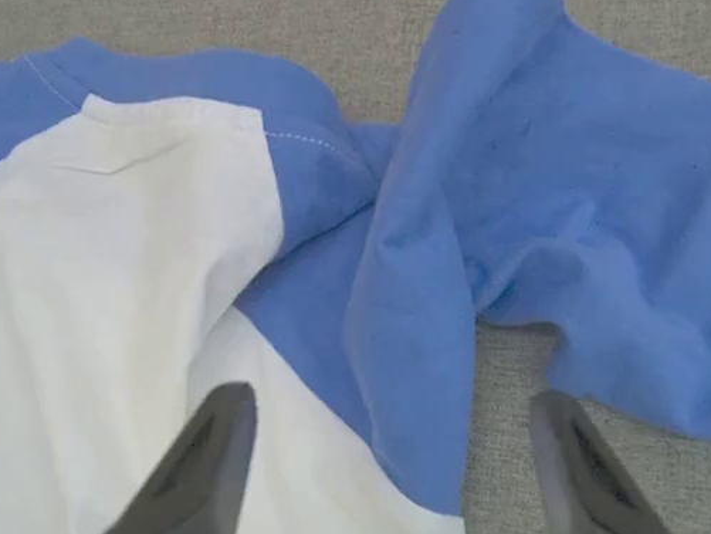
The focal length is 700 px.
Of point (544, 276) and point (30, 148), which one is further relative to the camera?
point (30, 148)

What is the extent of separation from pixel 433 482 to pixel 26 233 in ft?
0.561

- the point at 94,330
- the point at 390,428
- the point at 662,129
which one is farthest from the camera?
the point at 94,330

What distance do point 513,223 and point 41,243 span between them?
16.1 centimetres

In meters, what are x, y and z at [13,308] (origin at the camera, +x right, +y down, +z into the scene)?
(-0.115, 0.014, 0.237)

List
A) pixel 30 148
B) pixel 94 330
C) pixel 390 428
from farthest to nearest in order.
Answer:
pixel 30 148 → pixel 94 330 → pixel 390 428

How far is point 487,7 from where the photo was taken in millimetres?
171

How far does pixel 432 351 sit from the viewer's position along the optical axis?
168mm

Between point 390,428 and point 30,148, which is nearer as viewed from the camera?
point 390,428

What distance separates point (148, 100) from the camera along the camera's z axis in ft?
0.824

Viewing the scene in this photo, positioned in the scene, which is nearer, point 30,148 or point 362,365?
point 362,365

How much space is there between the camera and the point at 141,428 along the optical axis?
0.210 metres

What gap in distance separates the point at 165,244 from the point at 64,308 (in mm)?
42

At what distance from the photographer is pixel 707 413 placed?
0.168m

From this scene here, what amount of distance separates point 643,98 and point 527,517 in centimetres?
12.1

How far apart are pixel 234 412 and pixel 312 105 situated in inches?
5.68

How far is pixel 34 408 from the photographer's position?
0.768 ft

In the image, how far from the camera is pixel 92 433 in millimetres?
214

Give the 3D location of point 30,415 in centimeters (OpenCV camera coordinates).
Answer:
(-10.9, 5.0, 23.4)

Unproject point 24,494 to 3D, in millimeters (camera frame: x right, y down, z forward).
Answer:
(-109, 76, 226)

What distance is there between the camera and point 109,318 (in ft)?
0.735

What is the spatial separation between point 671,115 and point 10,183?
0.739 feet

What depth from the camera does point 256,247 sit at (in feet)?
0.674
